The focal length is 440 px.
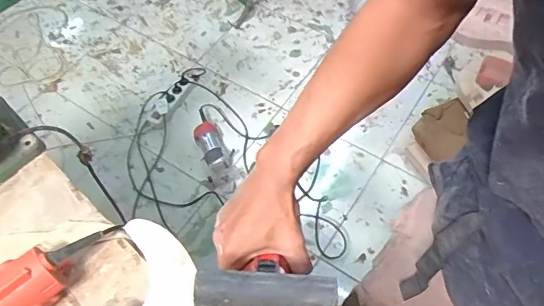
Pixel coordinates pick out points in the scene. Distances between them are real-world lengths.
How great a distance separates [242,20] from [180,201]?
32.54 inches

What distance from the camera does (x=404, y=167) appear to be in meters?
1.447

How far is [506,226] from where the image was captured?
1.171ft

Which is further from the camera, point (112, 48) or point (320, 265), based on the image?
point (112, 48)

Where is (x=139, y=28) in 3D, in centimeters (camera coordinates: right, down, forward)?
(-52.3, -49.2, 175.7)

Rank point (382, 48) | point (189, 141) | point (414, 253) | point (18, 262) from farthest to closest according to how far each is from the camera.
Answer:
1. point (189, 141)
2. point (414, 253)
3. point (18, 262)
4. point (382, 48)

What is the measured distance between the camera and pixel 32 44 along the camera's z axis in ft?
5.632

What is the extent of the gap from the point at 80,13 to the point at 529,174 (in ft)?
6.122

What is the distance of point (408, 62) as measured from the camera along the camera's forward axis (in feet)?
1.399

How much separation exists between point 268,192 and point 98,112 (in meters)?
1.251

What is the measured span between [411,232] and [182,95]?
1095 mm

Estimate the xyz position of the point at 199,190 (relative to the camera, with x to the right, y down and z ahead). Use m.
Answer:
(-0.225, 0.117, 1.380)

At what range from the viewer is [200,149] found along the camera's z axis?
148.2 centimetres

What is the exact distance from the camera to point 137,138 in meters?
1.520

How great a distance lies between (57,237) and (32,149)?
151 mm

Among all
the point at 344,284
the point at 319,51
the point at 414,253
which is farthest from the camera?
the point at 319,51

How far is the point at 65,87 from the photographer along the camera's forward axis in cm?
157.0

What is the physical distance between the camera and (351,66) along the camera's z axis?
1.434ft

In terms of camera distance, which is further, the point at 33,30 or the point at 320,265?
the point at 33,30

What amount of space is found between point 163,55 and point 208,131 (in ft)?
1.425

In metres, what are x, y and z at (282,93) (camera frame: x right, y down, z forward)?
(0.038, -0.211, 1.587)

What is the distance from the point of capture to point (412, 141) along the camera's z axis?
4.821 feet

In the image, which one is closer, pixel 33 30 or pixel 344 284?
pixel 344 284
